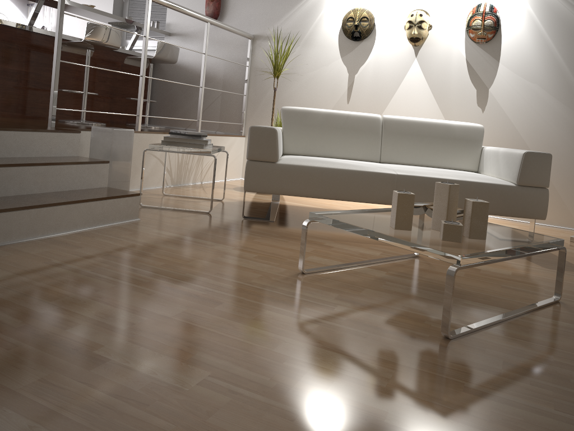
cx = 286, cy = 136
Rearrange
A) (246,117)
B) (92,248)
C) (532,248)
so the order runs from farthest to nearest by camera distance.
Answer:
1. (246,117)
2. (92,248)
3. (532,248)

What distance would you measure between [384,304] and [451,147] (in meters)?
1.98

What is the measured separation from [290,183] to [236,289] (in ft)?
3.83

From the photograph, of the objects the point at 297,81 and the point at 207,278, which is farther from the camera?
the point at 297,81

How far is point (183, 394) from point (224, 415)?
116 millimetres

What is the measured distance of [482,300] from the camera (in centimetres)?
187

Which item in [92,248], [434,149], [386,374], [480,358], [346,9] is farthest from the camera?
[346,9]

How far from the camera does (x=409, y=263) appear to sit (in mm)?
2324

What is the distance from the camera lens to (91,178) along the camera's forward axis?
271 cm

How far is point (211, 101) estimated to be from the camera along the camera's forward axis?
17.4 ft

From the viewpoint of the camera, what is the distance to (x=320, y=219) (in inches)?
77.5

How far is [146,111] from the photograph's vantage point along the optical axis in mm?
5003

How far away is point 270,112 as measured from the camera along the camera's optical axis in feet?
16.3

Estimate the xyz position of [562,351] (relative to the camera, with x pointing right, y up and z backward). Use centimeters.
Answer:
(82, -64, -147)

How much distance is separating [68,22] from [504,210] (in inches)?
223

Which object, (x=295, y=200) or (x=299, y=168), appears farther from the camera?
(x=295, y=200)

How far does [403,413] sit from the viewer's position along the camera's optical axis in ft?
3.48

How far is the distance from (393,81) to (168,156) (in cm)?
208

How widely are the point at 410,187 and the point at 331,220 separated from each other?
3.53ft

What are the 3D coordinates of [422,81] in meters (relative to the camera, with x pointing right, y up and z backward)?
(1.19, 0.48, -4.30)

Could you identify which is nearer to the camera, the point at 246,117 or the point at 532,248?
the point at 532,248

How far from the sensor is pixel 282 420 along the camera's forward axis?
99 centimetres

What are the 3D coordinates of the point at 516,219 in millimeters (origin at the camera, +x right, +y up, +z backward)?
(1848, -666, -3953)
